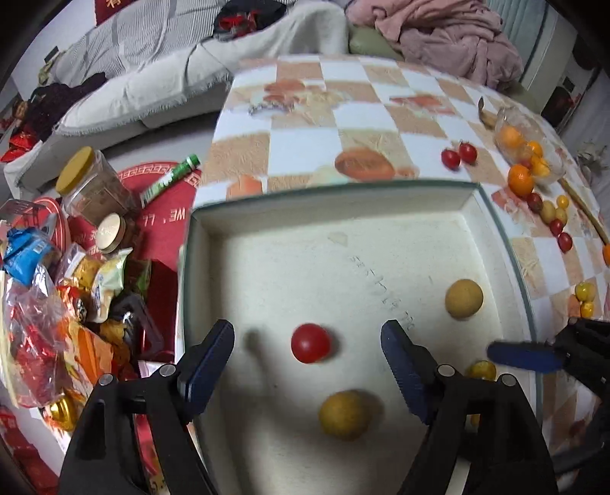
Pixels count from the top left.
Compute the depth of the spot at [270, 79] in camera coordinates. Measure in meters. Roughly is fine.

I'd estimate 0.26 m.

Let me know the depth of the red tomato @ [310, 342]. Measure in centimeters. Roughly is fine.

It's roughly 11 cm from the lens.

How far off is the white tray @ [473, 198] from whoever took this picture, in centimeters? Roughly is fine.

Estimated at 15 cm.

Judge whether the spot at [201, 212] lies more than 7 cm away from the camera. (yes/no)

Yes.

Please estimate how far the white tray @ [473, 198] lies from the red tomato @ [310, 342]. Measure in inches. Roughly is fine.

About 6 in, straight-line.

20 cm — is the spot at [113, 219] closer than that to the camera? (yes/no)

No.

